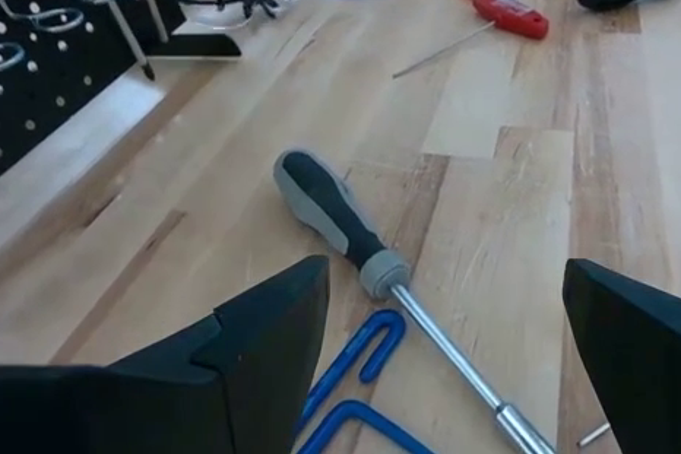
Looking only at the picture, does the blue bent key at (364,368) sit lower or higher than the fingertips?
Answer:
Lower.
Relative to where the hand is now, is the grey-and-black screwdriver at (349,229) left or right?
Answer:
Left.
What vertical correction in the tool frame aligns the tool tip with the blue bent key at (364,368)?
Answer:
Down 7.7 centimeters.
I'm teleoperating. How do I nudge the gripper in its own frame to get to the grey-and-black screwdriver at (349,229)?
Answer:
Left 3.7 centimeters, down 3.5 centimeters and forward 11.3 centimeters.
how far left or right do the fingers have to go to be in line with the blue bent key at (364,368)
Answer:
Left 2.7 centimeters.
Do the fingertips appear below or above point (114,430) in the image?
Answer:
Above.
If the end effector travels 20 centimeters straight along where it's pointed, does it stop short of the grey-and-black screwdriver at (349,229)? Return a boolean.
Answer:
False
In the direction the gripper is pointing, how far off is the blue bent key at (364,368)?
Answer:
6.4 centimeters.
